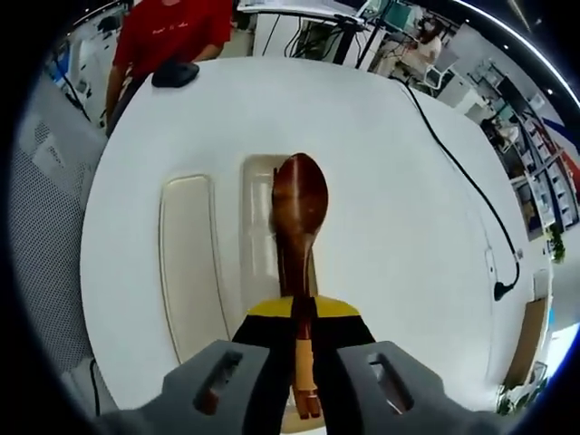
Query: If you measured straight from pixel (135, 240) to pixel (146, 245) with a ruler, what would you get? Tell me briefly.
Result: The distance of pixel (135, 240) from pixel (146, 245) is about 15mm.
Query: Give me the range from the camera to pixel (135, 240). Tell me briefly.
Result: Pixel (135, 240) has a depth from the camera of 127mm.
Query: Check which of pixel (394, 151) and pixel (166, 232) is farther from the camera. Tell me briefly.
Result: Of the pair pixel (394, 151) and pixel (166, 232), the one farther out is pixel (394, 151).
